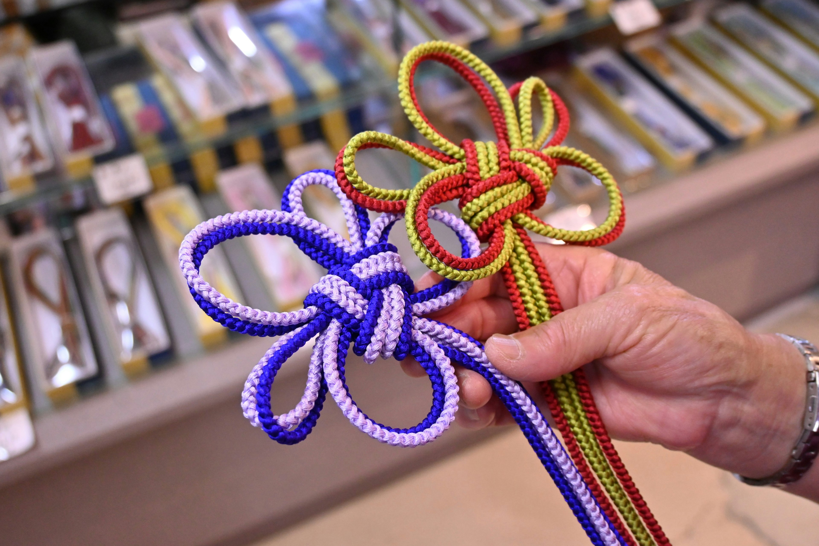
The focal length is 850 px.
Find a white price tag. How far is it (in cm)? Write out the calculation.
Pixel: (122, 179)
Opposite edges: (95, 185), (149, 173)
Apparent size = sqrt((149 - 95)^2 + (185 - 173)^2) = 55 px
Actual size: about 5.1 cm
Depth = focal length * actual size / apparent size = 850 * 5.1 / 55 = 78.8 cm
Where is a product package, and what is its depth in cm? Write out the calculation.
Pixel: (50, 318)
Opposite edges: (34, 232), (65, 399)
Apparent size = sqrt((65 - 34)^2 + (399 - 232)^2) = 170 px
Actual size: about 15.9 cm
Depth = focal length * actual size / apparent size = 850 * 15.9 / 170 = 79.5 cm
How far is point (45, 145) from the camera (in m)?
0.794
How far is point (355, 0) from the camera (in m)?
0.947
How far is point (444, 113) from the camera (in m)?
1.003
